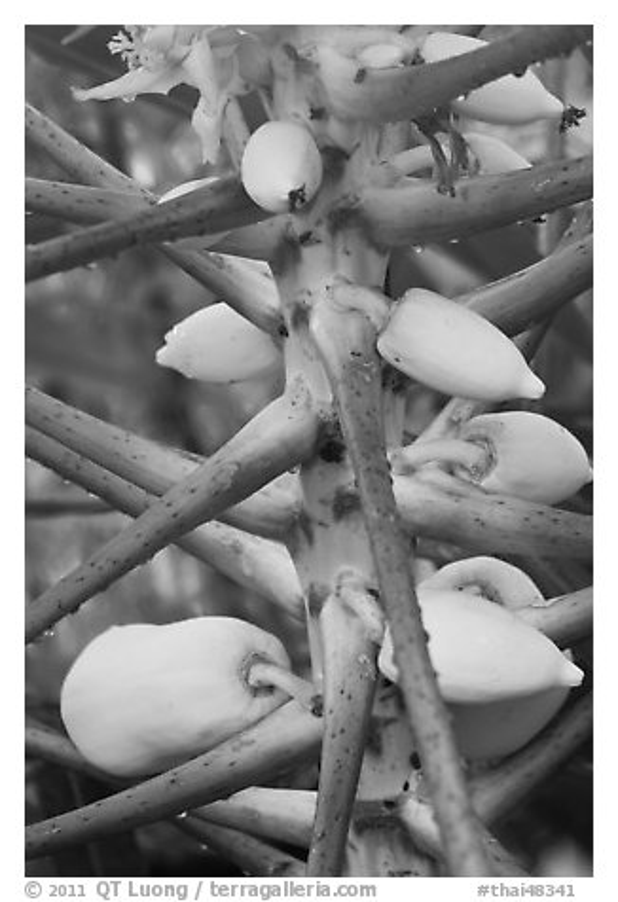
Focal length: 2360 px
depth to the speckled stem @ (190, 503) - 1.26 m.
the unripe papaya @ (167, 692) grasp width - 0.08 m.
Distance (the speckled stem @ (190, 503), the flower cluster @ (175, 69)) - 0.27 m.
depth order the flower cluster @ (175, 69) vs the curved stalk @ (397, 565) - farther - The flower cluster.
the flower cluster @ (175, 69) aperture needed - 0.08 m.
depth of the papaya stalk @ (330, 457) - 1.34 m.
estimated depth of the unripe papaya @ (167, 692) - 1.33 m.
